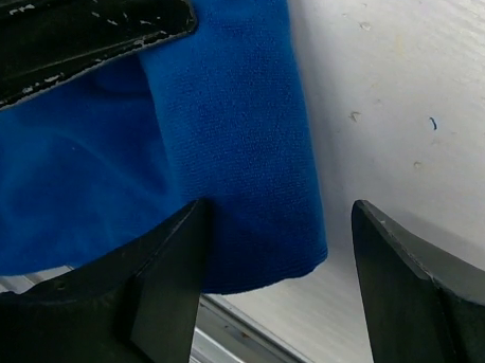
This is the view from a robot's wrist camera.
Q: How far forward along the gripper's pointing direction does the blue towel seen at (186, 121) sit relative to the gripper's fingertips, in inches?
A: 1.0
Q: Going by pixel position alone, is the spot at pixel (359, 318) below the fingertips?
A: yes
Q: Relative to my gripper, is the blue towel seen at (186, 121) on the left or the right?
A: left
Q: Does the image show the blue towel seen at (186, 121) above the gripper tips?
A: yes
